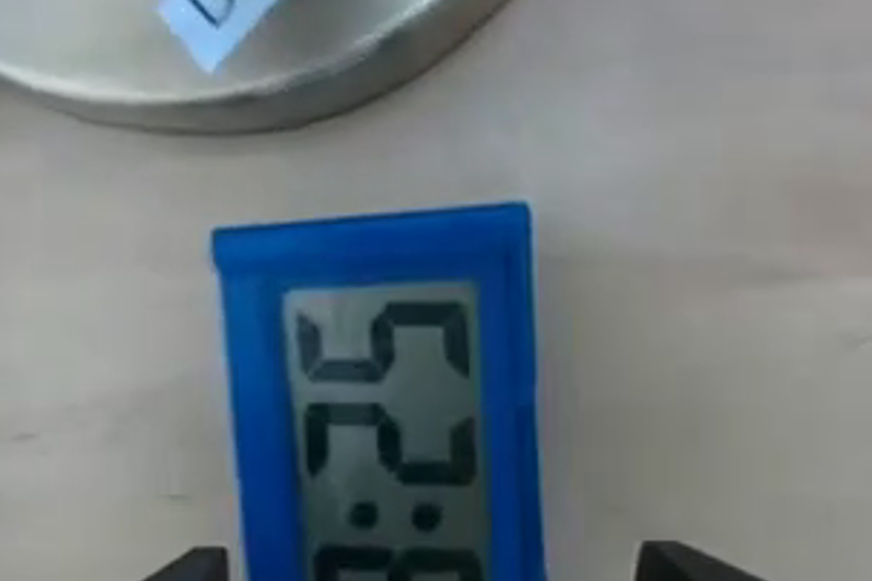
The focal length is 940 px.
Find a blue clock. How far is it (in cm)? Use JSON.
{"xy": [384, 484], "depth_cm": 10.8}
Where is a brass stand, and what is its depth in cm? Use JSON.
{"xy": [200, 1], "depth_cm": 10.5}
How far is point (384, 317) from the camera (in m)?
0.104
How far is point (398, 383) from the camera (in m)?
0.105
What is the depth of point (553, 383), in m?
0.122
